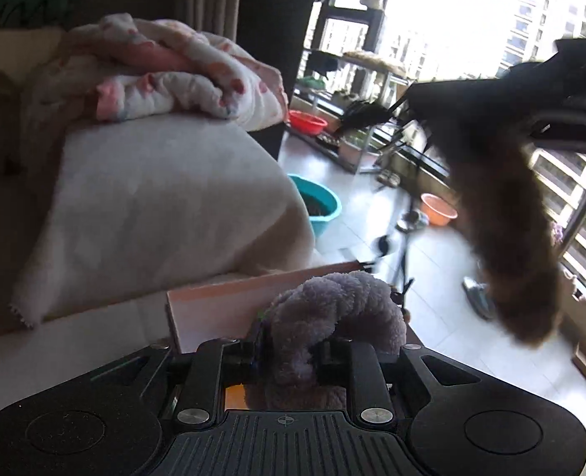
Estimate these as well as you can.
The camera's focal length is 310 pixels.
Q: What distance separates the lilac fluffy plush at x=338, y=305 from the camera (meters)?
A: 0.101 metres
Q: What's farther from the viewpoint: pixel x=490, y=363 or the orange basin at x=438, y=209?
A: The orange basin at x=438, y=209
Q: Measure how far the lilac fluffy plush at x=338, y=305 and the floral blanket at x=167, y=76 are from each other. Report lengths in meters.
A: 0.378 metres
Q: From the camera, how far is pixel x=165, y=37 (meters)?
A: 0.349 metres
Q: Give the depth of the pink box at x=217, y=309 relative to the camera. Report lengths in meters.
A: 0.261 metres
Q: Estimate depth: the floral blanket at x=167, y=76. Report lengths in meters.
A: 0.341 metres
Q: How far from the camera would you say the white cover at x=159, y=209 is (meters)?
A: 0.254 metres
